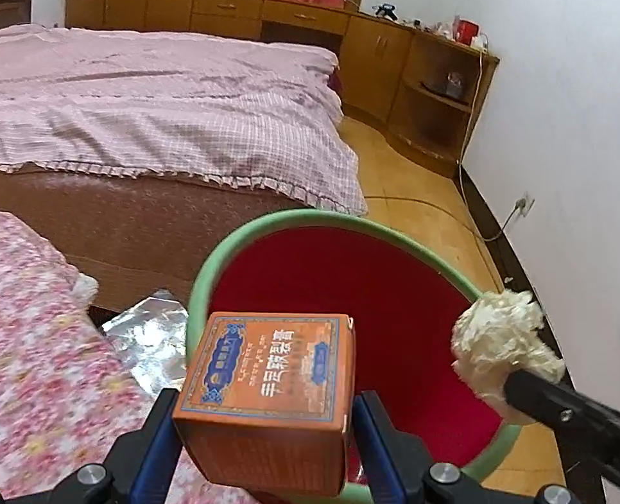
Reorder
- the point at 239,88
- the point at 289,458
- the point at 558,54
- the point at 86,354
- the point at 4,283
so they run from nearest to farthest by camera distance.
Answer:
the point at 289,458 → the point at 86,354 → the point at 4,283 → the point at 239,88 → the point at 558,54

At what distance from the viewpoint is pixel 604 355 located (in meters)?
0.854

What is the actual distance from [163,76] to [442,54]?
5.978ft

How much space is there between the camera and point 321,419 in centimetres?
9.2

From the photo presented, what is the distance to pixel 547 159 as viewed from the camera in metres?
1.324

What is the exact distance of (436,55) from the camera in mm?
2141

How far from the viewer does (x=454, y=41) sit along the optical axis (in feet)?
6.538

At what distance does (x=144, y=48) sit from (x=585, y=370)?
6.382ft

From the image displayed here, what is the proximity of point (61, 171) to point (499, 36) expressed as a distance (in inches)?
87.03

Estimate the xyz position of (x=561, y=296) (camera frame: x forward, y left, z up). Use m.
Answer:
(1.118, -0.841, -0.121)

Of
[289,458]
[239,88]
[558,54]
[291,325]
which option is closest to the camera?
[289,458]

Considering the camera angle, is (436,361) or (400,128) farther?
(400,128)

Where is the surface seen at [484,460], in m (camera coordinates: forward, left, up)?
(0.188, -0.104, -0.115)

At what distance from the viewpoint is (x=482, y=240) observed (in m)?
1.731

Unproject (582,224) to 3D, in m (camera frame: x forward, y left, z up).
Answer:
(1.077, -0.901, 0.117)

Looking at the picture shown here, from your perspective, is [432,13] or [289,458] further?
[432,13]

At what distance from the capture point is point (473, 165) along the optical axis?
6.523 feet

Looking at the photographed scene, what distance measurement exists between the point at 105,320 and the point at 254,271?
57.7cm

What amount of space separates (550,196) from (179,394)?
152.8 cm

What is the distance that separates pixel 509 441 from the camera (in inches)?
7.92

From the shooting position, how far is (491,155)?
1.806 m

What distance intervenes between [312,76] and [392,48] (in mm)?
1465
